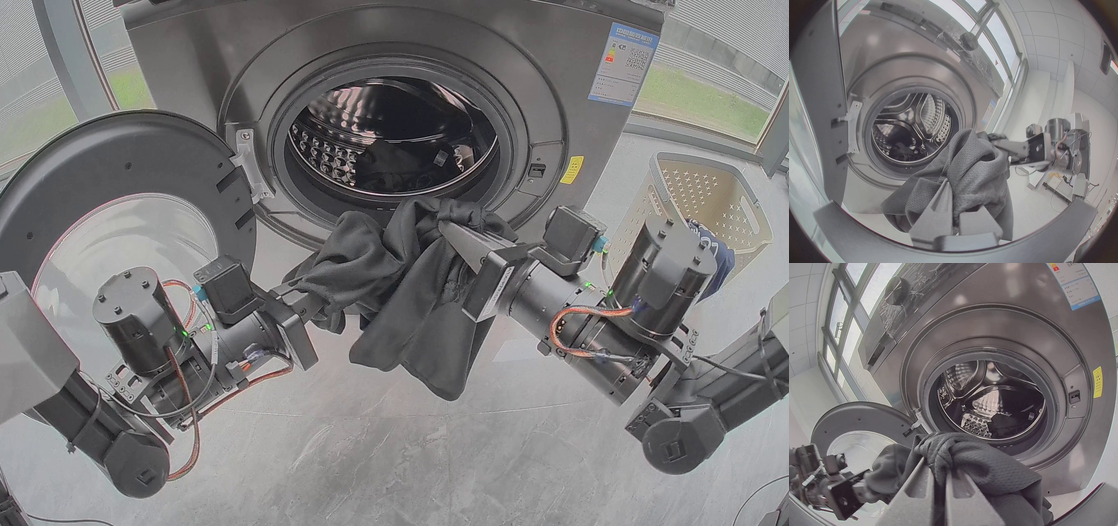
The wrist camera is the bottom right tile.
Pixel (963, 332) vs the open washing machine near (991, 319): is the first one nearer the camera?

no

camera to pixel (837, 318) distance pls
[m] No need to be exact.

Around 1.27 m.

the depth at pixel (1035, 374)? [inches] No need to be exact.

Depth: 7 in.

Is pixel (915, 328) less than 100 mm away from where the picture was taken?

no

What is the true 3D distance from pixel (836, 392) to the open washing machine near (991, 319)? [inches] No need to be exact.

168 in

